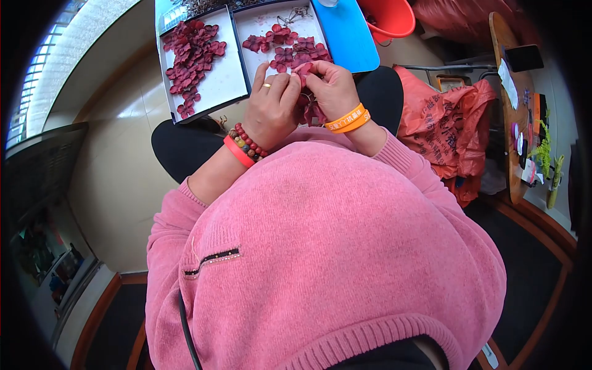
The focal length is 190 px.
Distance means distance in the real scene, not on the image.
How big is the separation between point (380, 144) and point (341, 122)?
0.07m

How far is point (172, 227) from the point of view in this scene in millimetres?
238

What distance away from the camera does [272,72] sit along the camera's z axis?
40.0cm

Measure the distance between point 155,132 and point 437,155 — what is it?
1.00m

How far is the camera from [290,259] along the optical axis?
5.42 inches

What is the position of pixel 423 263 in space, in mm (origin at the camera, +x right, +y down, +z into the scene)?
(100, 59, 113)

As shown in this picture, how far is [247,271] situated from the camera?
4.83 inches

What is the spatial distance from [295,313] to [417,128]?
2.286 ft

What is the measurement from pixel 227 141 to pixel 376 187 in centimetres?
21.6

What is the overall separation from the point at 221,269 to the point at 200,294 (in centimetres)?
2.8

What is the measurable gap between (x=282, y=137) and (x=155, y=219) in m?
0.24

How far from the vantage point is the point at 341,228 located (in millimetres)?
140

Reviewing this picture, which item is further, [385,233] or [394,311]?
[385,233]

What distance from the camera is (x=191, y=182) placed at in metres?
0.27

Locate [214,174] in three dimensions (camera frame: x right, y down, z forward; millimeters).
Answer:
(-120, -21, 266)

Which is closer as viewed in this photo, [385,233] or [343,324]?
[343,324]

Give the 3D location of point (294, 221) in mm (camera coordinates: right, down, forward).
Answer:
(0, 27, 151)

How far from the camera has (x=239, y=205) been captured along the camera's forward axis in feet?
0.51

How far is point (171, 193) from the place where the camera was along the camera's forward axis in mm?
248

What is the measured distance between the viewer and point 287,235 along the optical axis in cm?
14.4
